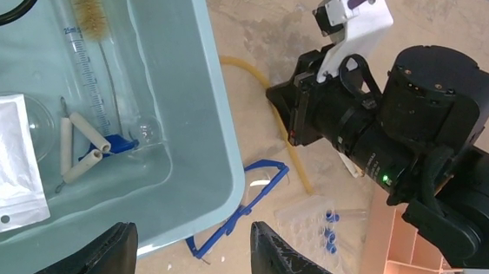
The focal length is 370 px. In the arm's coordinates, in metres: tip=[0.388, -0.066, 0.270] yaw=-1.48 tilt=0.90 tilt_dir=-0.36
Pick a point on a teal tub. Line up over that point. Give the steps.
Teal tub: pixel (167, 186)
Where the gripper would land: (79, 179)
Offset right in the image ≈ 0.072 m
Offset up in the image ≈ -0.006 m
Image right, in the arm's axes = (cos(yaw), sin(yaw)) = (cos(-1.48), sin(-1.48)) = (0.091, -0.996)
Image up, in the arm's axes = (-sin(yaw), cos(yaw)) = (0.996, 0.091)
Move = offset right × image right + offset up × image up = 0.072 × (0.091, -0.996) + (-0.006) × (0.996, 0.091) = (0.001, -0.072) m
New position = tip + move = (0.388, -0.066) + (0.001, -0.072) = (0.389, -0.138) m
Distance to move = √(0.001² + (-0.072)²) = 0.072 m
Lined up before moving (within 0.02 m)? 0.072 ≥ 0.02, so no
